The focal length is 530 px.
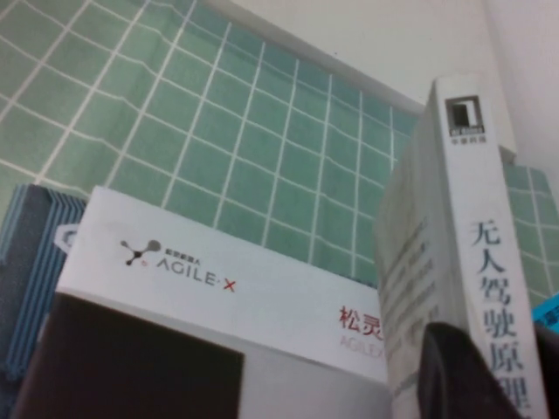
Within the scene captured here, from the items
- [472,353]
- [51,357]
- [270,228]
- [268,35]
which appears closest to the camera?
[472,353]

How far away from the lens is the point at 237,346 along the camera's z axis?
0.832 ft

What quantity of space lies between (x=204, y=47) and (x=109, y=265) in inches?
13.54

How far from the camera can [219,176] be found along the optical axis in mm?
444

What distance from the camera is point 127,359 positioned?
22.4 centimetres

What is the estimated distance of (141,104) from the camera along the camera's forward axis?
1.479ft

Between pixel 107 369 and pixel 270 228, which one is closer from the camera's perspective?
pixel 107 369

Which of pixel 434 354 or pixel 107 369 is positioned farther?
pixel 107 369

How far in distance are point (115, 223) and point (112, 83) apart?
220mm

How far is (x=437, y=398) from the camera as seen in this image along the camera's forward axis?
0.096 m

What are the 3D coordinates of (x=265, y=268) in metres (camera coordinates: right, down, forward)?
(-0.004, 0.029, 0.291)

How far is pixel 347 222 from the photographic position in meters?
0.483

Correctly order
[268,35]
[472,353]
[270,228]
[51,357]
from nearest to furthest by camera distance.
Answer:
[472,353] < [51,357] < [270,228] < [268,35]

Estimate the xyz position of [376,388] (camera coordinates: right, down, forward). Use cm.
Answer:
(5.3, 9.0, 27.4)

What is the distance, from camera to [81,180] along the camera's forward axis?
1.252 ft

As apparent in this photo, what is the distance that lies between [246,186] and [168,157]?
70 millimetres

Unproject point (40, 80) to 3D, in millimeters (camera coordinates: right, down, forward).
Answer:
(-181, -106, 417)

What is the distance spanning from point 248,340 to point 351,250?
223 millimetres

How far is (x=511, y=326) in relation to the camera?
10.3 cm

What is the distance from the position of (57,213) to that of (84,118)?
168mm

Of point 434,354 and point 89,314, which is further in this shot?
point 89,314

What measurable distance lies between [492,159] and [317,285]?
0.628 ft

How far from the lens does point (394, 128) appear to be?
0.614 m
